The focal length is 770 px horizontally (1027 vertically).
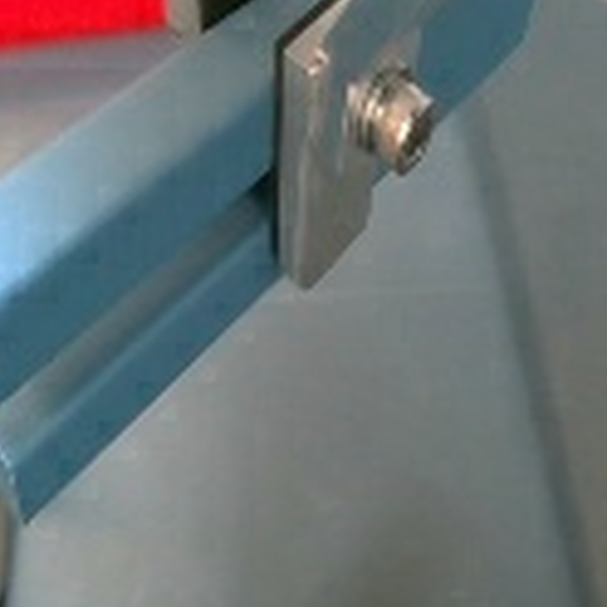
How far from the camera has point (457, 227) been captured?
360 mm

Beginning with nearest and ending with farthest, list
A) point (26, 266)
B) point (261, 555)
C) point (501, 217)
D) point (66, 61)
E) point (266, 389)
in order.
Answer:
point (26, 266) → point (261, 555) → point (266, 389) → point (501, 217) → point (66, 61)

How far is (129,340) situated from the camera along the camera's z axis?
0.428ft

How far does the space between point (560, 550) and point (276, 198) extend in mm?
192

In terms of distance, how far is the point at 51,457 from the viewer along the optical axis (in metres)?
0.123

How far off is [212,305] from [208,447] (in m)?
0.159

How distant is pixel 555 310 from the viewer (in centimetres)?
31.9

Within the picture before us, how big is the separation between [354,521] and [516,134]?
6.48 inches

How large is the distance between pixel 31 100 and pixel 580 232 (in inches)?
10.45

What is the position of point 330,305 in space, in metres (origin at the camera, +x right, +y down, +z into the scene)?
(0.011, 0.001, 0.332)

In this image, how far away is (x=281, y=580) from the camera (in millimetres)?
271

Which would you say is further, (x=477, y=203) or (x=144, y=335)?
(x=477, y=203)

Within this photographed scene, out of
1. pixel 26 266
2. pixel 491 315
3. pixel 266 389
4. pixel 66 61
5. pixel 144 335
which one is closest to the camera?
pixel 26 266

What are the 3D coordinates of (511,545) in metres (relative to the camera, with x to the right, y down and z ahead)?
(0.076, 0.067, 0.284)

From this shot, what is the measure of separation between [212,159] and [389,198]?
248 millimetres

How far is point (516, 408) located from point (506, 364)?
0.053 feet

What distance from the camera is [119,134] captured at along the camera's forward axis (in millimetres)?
119

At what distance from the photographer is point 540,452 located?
11.97 inches

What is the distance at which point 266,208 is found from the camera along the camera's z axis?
0.144 metres

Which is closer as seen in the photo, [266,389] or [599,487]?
[599,487]

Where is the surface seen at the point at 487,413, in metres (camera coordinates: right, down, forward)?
(0.073, 0.033, 0.311)

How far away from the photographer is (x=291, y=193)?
136 mm

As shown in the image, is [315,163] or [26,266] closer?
[26,266]
